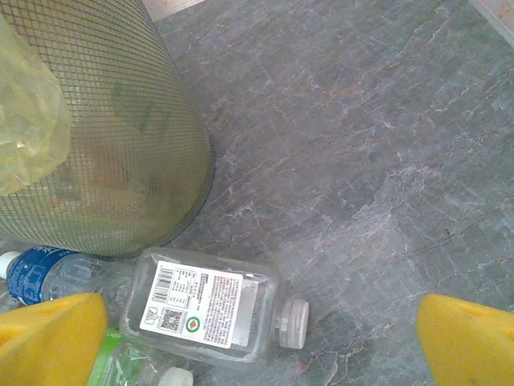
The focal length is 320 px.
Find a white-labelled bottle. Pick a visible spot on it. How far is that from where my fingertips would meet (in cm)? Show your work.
Where the fingertips would meet: at (261, 308), depth ≈ 9.3 cm
White-labelled bottle: at (218, 311), depth ≈ 26.6 cm
Forward = object depth − fingertip depth = 26.6 − 9.3 = 17.3 cm
Right of the fingertips ≈ -3.6 cm
Down from the fingertips ≈ 6.8 cm
Straight-line distance = √(forward² + right² + down²) = √(17.3² + (-3.6)² + 6.8²) = 18.9 cm
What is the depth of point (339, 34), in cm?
42.0
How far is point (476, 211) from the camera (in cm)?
30.0
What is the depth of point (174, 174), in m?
0.291
